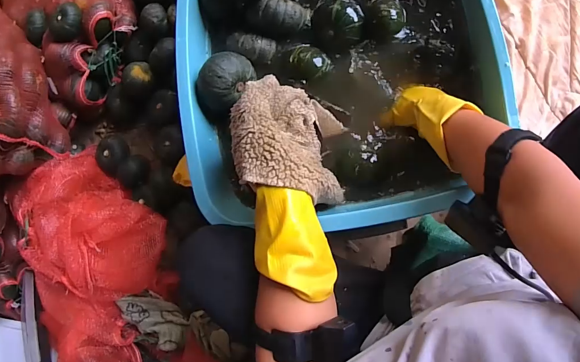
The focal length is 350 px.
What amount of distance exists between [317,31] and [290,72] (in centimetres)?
7.7

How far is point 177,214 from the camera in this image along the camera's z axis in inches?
30.34

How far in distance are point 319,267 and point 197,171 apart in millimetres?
225

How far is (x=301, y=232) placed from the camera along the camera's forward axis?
1.133ft

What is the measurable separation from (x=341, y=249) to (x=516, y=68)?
56.9 centimetres

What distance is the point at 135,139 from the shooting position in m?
0.852

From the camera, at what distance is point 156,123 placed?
0.801 m

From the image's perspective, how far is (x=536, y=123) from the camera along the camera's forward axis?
2.037ft

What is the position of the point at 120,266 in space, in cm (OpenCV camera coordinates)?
(-38.6, 20.0, 71.0)

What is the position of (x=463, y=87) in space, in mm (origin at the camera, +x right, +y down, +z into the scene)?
(256, -136, 459)

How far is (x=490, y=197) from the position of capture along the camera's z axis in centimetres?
29.3

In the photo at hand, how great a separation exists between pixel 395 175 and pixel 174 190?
49.4cm

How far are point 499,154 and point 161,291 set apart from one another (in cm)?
76.8

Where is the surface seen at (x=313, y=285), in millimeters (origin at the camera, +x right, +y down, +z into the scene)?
(20, 103, 336)

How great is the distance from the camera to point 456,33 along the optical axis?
0.448 meters

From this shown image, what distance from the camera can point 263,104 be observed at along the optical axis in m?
0.381

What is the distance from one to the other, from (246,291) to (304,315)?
0.073 m

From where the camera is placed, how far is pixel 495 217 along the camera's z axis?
11.36 inches
